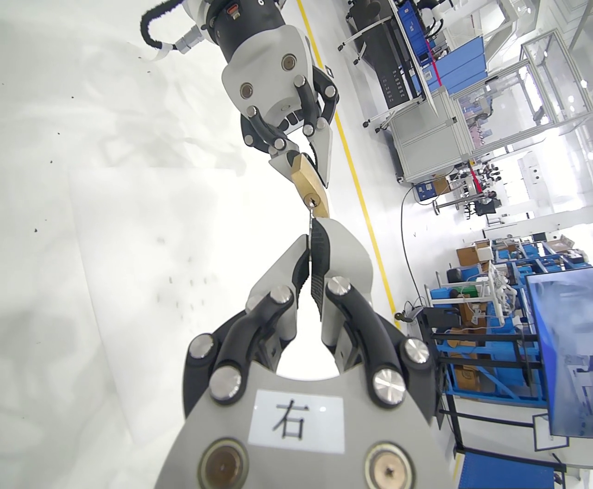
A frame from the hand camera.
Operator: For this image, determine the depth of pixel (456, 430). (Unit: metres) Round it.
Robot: around 2.37 metres
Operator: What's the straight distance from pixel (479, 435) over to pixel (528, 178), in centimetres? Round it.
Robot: around 577 centimetres
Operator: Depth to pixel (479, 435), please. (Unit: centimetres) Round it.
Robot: around 225 centimetres
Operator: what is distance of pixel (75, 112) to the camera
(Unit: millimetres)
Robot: around 227 millimetres
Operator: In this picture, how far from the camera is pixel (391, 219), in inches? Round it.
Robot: around 100 inches
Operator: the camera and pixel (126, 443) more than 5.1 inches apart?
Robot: yes
